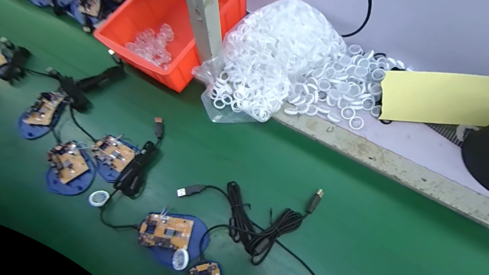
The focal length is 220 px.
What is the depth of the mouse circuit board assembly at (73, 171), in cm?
40.0
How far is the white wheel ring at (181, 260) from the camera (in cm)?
32.2
